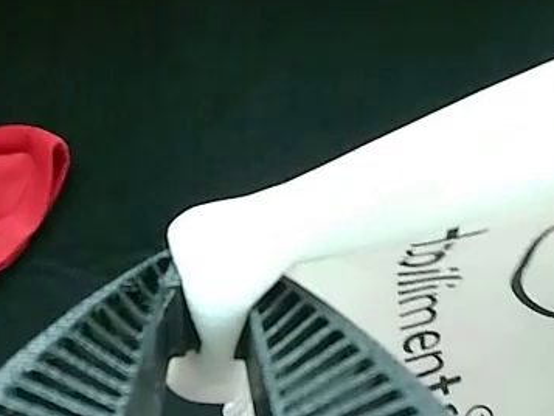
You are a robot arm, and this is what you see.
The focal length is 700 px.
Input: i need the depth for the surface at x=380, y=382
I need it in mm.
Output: Around 95mm.
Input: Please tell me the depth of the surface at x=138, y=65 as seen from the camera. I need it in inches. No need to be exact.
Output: Maybe 13in.
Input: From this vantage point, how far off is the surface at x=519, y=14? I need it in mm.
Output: The depth is 308mm.
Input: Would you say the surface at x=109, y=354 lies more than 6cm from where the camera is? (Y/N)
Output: Y
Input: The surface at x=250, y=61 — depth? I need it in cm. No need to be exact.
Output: 33cm, roughly.
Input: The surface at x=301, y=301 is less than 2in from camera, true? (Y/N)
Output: N
